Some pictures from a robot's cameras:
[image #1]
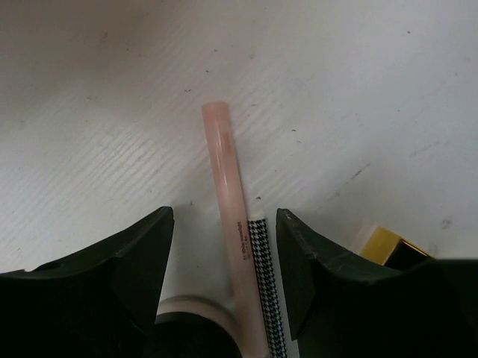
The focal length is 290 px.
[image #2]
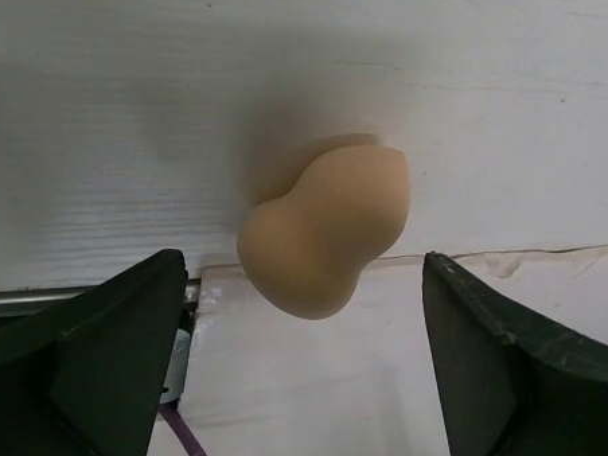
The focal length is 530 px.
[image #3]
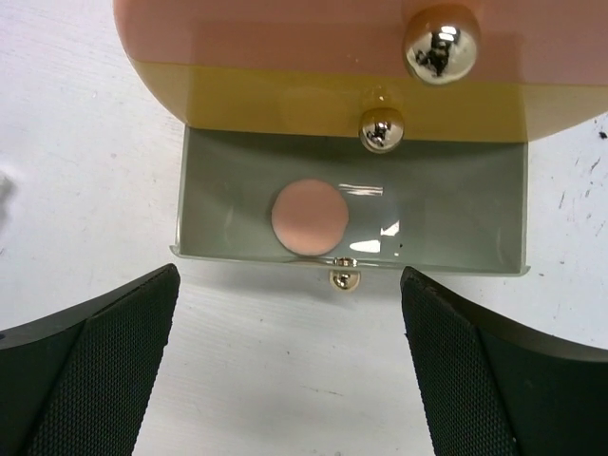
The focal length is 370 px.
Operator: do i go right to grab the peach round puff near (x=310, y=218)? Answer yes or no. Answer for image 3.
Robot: yes
